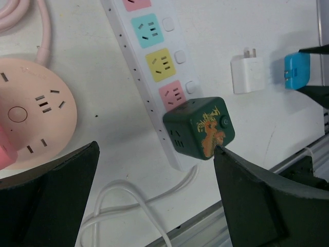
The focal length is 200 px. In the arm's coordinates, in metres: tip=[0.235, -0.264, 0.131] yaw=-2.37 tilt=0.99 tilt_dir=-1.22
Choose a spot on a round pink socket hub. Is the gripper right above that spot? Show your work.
Round pink socket hub: at (31, 110)
Where the gripper would land: (109, 137)
Offset right in the image ≈ -0.082 m
Offset up in the image ≈ 0.029 m
Image right, in the arm's axes = (cos(yaw), sin(yaw)) = (cos(-2.37), sin(-2.37)) = (-0.717, -0.697)
Image up, in the arm's axes = (-sin(yaw), cos(yaw)) = (0.697, -0.717)
Move = offset right × image right + offset up × image up = -0.082 × (-0.717, -0.697) + 0.029 × (0.697, -0.717) = (0.079, 0.036) m
Goal = tip + move = (0.235, -0.264) + (0.079, 0.036) = (0.314, -0.228) m
Distance to move = √(0.079² + 0.036²) = 0.087 m
Lined up (within 0.02 m)? 0.087 ≥ 0.02, so no
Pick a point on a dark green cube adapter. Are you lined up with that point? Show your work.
Dark green cube adapter: at (200, 127)
Where the gripper would land: (109, 137)
Offset right in the image ≈ 0.068 m
Offset up in the image ≈ 0.014 m
Image right, in the arm's axes = (cos(yaw), sin(yaw)) = (cos(-2.37), sin(-2.37)) = (-0.717, -0.697)
Image up, in the arm's axes = (-sin(yaw), cos(yaw)) = (0.697, -0.717)
Move = offset right × image right + offset up × image up = 0.068 × (-0.717, -0.697) + 0.014 × (0.697, -0.717) = (-0.039, -0.057) m
Goal = tip + move = (0.235, -0.264) + (-0.039, -0.057) = (0.196, -0.321) m
Distance to move = √((-0.039)² + (-0.057)²) = 0.069 m
Lined up (within 0.02 m)? 0.069 ≥ 0.02, so no
